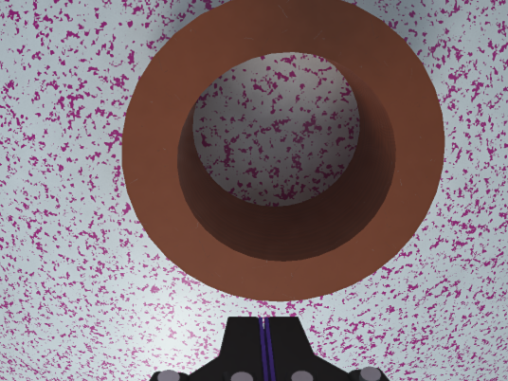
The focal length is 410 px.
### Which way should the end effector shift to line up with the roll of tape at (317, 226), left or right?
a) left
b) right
b

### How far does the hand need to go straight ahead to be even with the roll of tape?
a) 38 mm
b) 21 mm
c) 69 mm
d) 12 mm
c

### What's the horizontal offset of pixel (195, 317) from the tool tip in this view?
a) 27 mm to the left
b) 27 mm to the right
a

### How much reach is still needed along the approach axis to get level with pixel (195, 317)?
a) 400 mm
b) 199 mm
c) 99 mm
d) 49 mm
c

